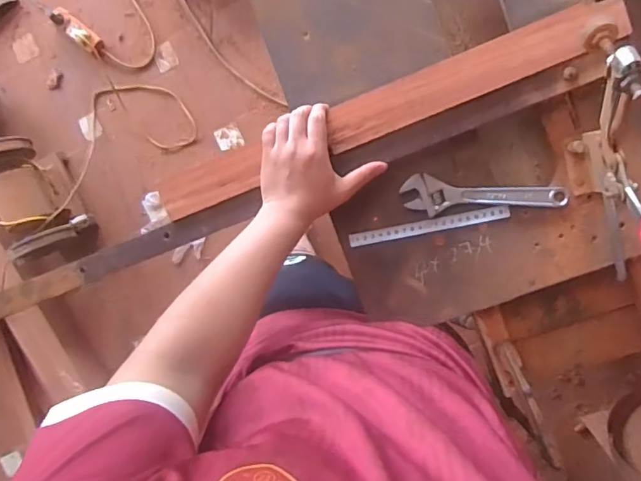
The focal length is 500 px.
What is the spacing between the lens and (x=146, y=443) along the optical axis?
1.138ft

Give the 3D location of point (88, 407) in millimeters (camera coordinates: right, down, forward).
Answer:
(-178, 128, 388)

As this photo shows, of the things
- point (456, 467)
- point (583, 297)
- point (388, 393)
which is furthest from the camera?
point (583, 297)

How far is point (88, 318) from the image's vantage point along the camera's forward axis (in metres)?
1.592

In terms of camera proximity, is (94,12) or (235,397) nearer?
(235,397)

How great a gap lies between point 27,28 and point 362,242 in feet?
4.818

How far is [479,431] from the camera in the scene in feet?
1.405

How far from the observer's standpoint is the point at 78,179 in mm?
1556

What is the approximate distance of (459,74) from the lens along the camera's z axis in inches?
23.07

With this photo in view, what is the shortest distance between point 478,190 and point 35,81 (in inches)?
59.30

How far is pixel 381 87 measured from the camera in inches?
23.74

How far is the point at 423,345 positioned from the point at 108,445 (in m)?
0.348

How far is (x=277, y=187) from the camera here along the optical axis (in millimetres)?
588

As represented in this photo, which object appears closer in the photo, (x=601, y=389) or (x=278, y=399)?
(x=278, y=399)

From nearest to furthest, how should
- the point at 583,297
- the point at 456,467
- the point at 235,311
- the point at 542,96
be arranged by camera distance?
the point at 456,467 → the point at 235,311 → the point at 542,96 → the point at 583,297

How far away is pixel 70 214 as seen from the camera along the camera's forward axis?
153.8cm

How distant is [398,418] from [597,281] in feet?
1.373

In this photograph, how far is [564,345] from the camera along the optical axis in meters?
0.696

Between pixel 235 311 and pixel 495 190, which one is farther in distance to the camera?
pixel 495 190

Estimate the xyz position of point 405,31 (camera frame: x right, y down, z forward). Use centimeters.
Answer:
(10.4, -25.5, 61.5)

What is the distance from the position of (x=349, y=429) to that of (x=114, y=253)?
0.435 m

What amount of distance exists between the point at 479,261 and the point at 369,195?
16.4 cm

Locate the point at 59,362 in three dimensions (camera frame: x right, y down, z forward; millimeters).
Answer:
(-831, 388, 1614)
